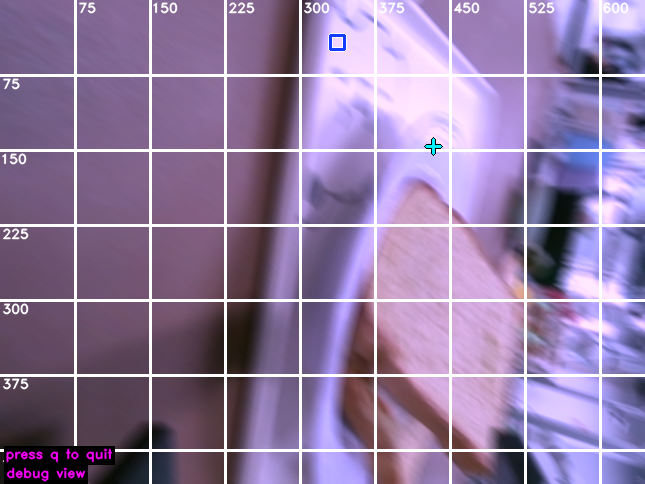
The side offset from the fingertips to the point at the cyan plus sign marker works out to 4.5 centimeters to the right.
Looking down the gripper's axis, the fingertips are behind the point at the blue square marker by 7.7 centimeters.
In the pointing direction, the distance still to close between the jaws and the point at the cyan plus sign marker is 13.7 centimeters.
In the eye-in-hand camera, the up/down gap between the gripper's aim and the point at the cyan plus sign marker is 10.9 centimeters up.
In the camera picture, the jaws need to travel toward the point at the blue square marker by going up.
